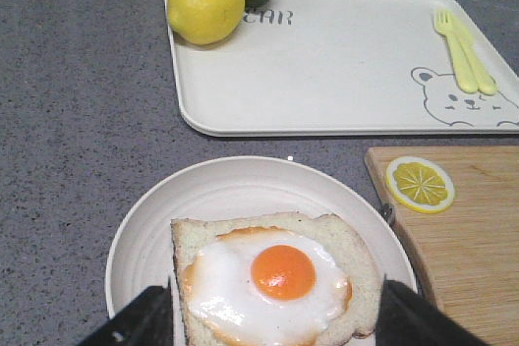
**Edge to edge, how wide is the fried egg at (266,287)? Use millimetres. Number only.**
88

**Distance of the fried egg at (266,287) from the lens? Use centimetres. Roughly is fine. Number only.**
30

